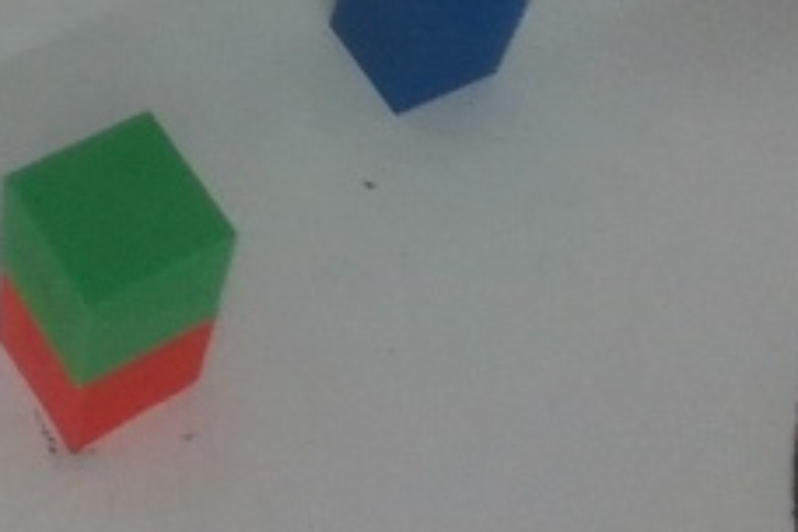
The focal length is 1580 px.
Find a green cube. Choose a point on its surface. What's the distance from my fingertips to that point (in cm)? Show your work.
Where the fingertips would meet: pixel (326, 455), depth ≈ 11.9 cm
Green cube: pixel (113, 225), depth ≈ 45.0 cm
Forward = object depth - fingertip depth = 45.0 - 11.9 = 33.1 cm
Right of the fingertips ≈ -5.0 cm
Down from the fingertips ≈ 1.4 cm
Distance = √(forward² + right² + down²) = √(33.1² + (-5.0)² + 1.4²) = 33.5 cm
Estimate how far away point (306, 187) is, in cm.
58.4
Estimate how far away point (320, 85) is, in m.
0.611
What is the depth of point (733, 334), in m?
0.570
